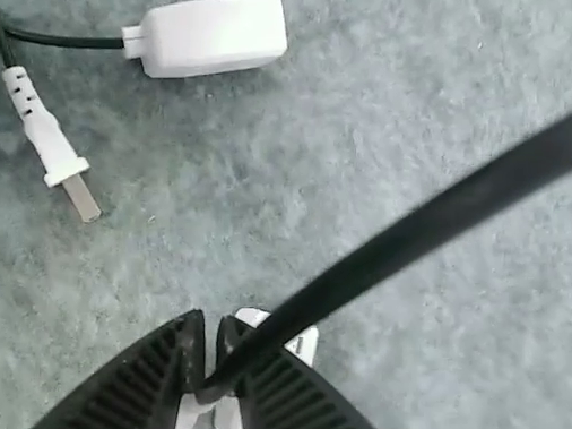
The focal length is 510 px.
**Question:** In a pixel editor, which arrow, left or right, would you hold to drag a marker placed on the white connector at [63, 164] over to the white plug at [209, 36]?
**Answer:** right

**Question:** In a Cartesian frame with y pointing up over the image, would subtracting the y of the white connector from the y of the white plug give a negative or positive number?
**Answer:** positive

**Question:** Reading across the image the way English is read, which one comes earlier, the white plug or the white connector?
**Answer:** the white connector

